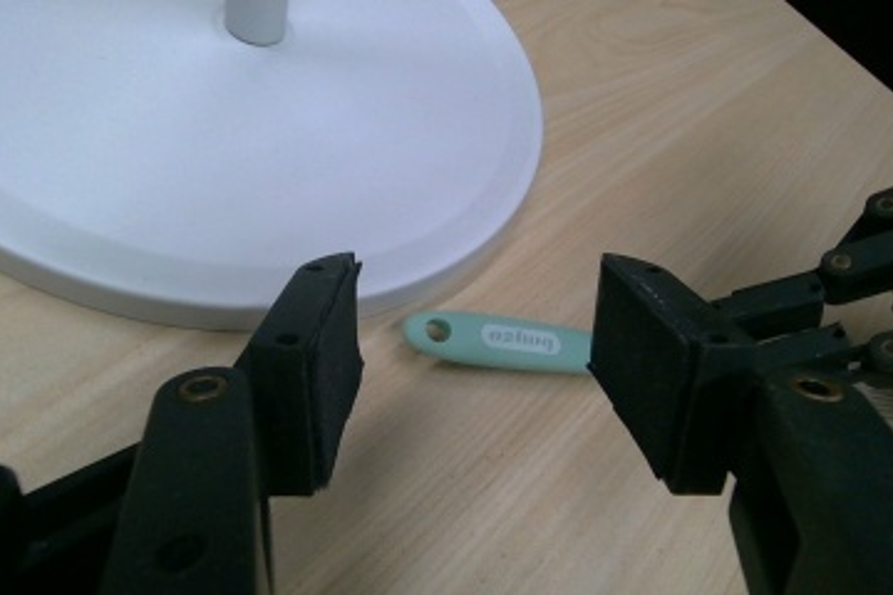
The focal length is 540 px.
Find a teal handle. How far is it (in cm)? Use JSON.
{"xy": [475, 340], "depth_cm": 14.7}
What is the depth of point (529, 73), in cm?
21.3
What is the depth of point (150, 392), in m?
0.123
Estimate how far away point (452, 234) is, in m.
0.161
